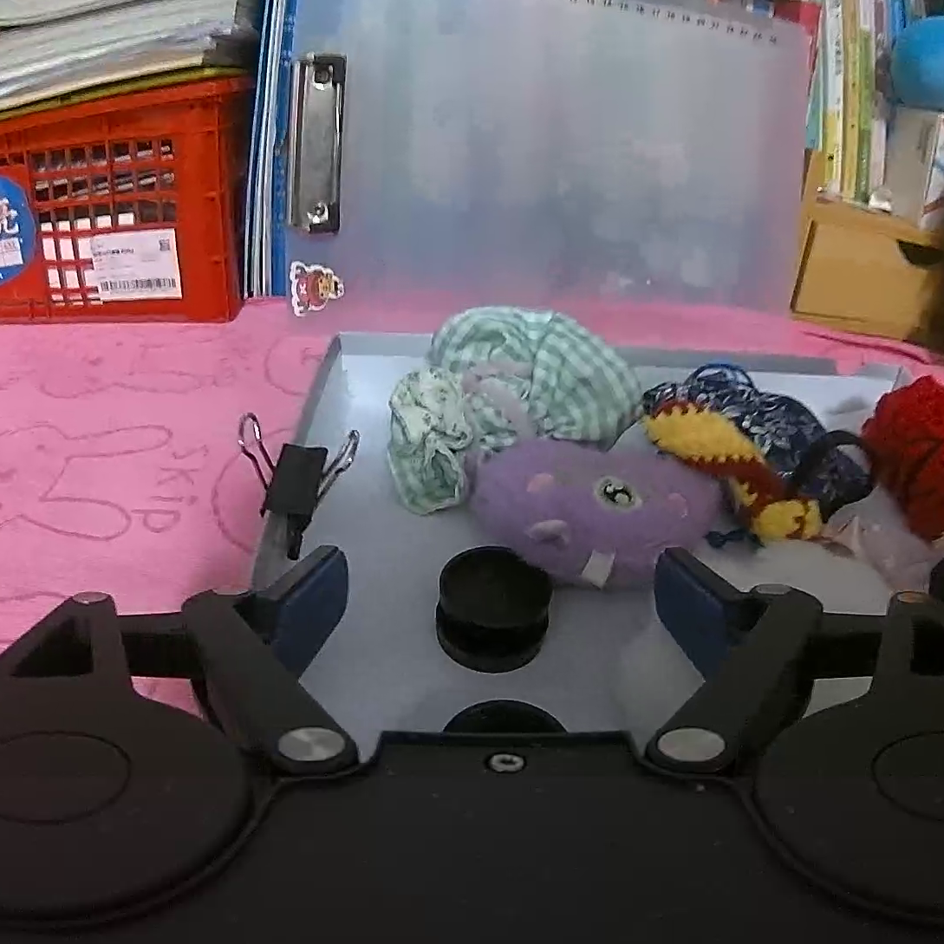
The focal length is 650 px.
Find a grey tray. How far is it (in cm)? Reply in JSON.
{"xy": [335, 410], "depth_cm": 25.4}
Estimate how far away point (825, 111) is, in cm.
42.9
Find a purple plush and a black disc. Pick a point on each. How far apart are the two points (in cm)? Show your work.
Purple plush: pixel (595, 505), depth ≈ 18.6 cm
Black disc: pixel (496, 605), depth ≈ 17.7 cm
Difference across the image ≈ 4.0 cm
Depth difference = 18.6 − 17.7 = 0.9 cm
Straight-line distance = √(difference across the image² + depth difference²) = √(4.0² + 0.9²) = 4.1 cm
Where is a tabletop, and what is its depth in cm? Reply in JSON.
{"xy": [32, 462], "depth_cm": 22.4}
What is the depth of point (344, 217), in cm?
33.7
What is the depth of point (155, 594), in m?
0.180
